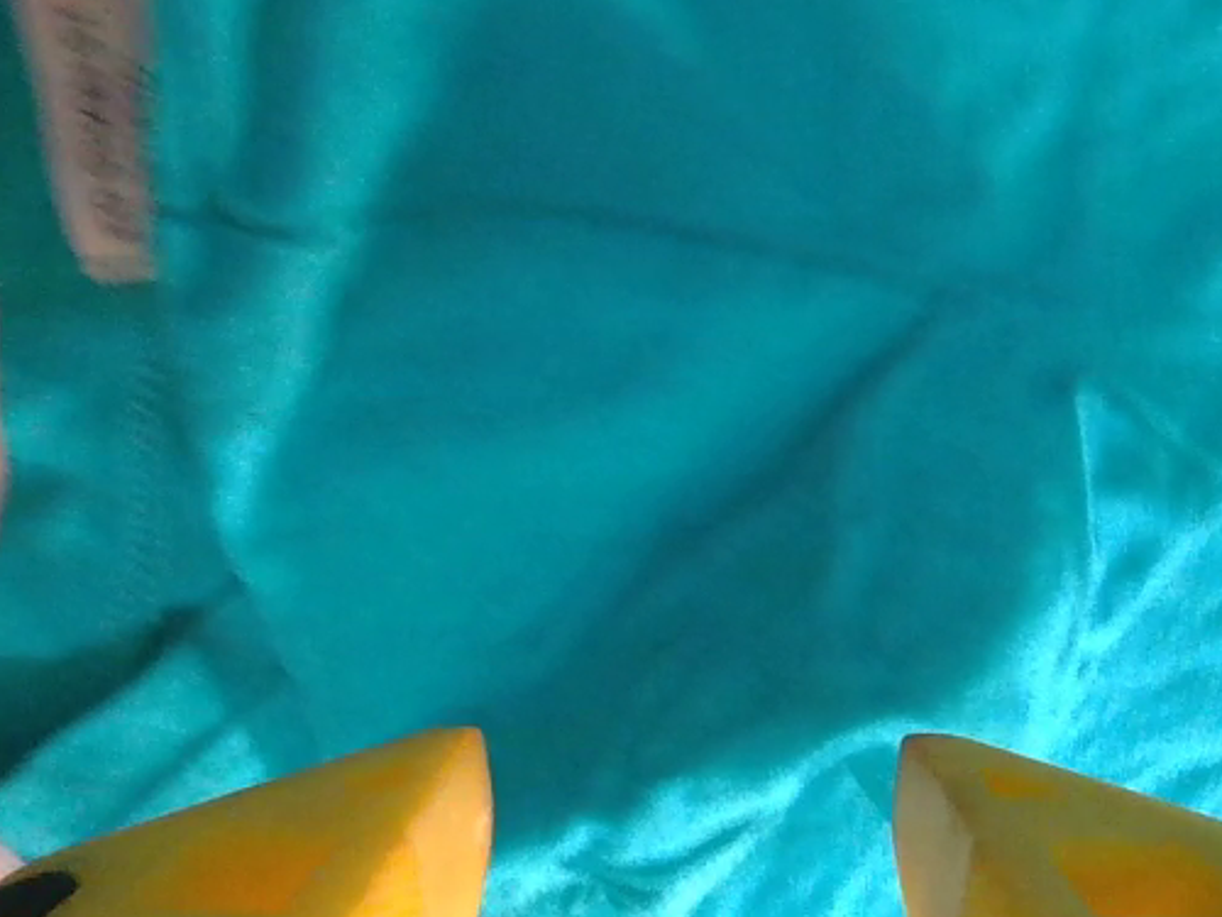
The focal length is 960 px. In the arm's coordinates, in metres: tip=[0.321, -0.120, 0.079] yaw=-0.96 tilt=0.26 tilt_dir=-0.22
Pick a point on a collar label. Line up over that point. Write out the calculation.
Collar label: pixel (96, 94)
Spot straight below the gripper: (619, 541)
Offset right in the picture ≈ -0.068 m
Offset up in the picture ≈ 0.066 m
Picture right, in the arm's axes = (cos(yaw), sin(yaw)) = (cos(-0.96), sin(-0.96)) = (0.574, -0.819)
Picture up, in the arm's axes = (-sin(yaw), cos(yaw)) = (0.819, 0.574)
Move = offset right · picture right + offset up · picture up = -0.068 · (0.574, -0.819) + 0.066 · (0.819, 0.574) = (0.015, 0.094) m
Goal = tip + move = (0.321, -0.120) + (0.015, 0.094) = (0.336, -0.026) m
Length of the move = √(0.015² + 0.094²) = 0.095 m
Lined up before the move (within 0.02 m)? 0.095 ≥ 0.02, so no
